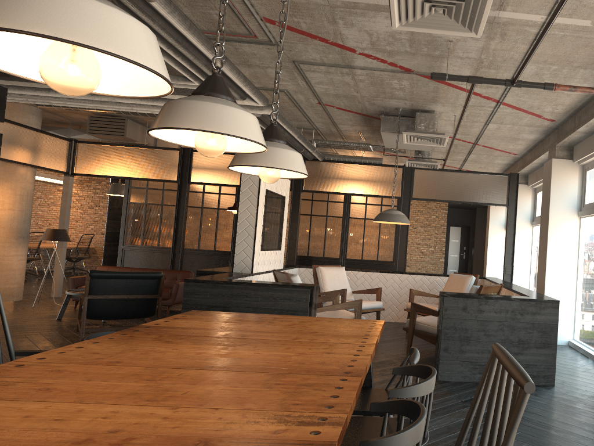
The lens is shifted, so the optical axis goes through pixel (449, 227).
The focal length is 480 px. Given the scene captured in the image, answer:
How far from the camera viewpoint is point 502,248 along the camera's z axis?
12.5 metres

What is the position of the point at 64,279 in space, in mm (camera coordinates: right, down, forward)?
(-8922, 1182, 11159)

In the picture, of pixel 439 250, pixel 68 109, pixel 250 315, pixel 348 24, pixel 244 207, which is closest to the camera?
pixel 250 315

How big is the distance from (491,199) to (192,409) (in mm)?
7892

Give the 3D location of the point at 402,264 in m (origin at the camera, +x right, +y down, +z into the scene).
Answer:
(-0.87, 0.67, 8.78)

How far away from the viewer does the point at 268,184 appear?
6.00m

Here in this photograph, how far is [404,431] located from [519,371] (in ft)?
2.06

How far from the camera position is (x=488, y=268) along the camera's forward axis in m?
12.5

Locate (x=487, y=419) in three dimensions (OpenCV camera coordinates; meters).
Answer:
(0.09, 0.44, 1.10)

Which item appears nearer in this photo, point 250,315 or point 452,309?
point 250,315

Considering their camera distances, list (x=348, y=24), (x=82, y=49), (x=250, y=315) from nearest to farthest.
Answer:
(x=82, y=49) < (x=250, y=315) < (x=348, y=24)

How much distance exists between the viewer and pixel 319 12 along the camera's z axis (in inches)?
154

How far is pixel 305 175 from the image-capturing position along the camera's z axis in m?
2.38

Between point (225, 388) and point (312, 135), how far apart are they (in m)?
7.59

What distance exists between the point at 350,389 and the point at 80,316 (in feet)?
19.3

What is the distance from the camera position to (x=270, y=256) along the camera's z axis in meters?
6.31

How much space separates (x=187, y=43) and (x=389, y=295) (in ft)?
16.5

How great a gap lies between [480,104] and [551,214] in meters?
1.96

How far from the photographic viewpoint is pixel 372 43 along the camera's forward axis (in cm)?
446

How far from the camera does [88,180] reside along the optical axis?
511 inches

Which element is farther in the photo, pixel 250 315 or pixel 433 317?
pixel 433 317

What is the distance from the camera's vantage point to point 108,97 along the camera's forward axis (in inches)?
217

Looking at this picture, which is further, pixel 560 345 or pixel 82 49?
pixel 560 345
